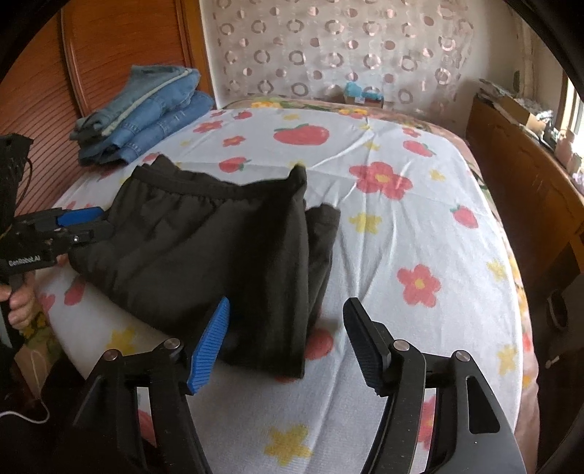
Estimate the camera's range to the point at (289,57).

1.46 metres

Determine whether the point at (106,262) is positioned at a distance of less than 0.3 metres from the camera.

yes

